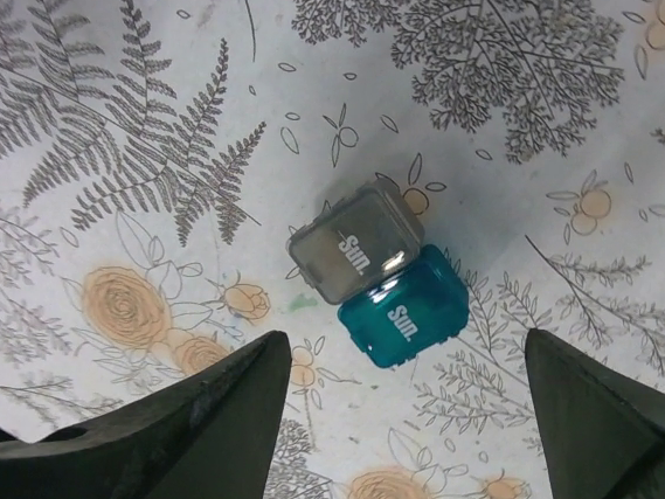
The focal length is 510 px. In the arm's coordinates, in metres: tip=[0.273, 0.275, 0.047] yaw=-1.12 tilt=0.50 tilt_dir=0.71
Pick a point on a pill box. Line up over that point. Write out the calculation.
Pill box: at (354, 248)
Going straight down, the gripper lands at: (415, 310)
Gap right in the picture ≈ -0.020 m
Gap up in the picture ≈ 0.021 m
Picture right, in the arm's axes = (cos(yaw), sin(yaw)) = (cos(-1.12), sin(-1.12)) = (0.436, -0.900)
Picture up, in the arm's axes = (-sin(yaw), cos(yaw)) = (0.900, 0.436)
Move = gap right * picture right + gap up * picture up = -0.020 * (0.436, -0.900) + 0.021 * (0.900, 0.436) = (0.010, 0.027) m
Goal = tip + move = (0.273, 0.275) + (0.010, 0.027) = (0.283, 0.302) m
Distance to move = sqrt(0.010^2 + 0.027^2) = 0.029 m
Lined up before moving (within 0.02 m)? 0.029 >= 0.02, so no
